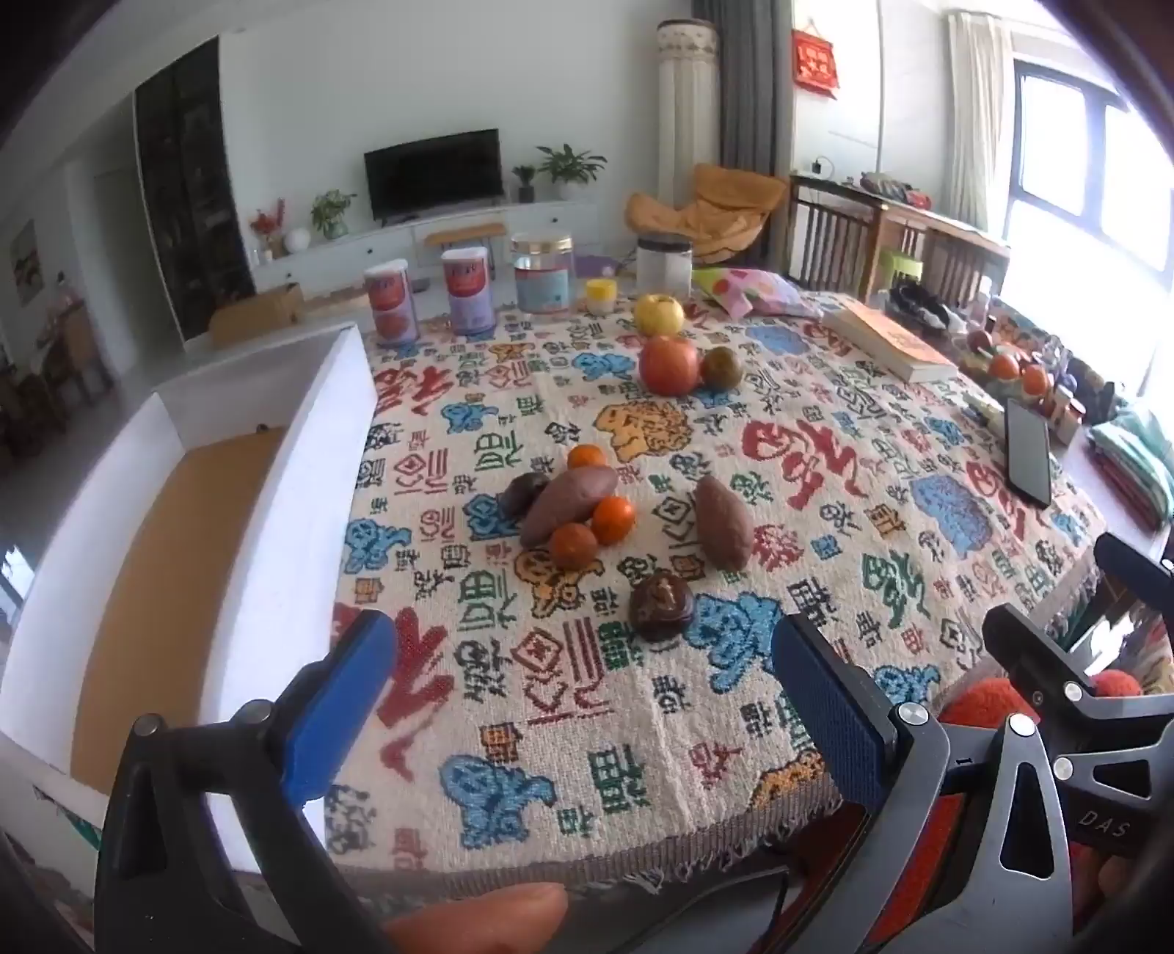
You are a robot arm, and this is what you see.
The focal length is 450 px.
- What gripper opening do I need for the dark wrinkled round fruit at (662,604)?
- Looks like 4.2 cm.
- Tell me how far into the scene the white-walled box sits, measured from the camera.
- Looks like 32.3 cm.
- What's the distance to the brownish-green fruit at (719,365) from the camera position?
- 45.2 cm, roughly.
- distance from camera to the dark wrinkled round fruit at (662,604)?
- Around 26.0 cm.
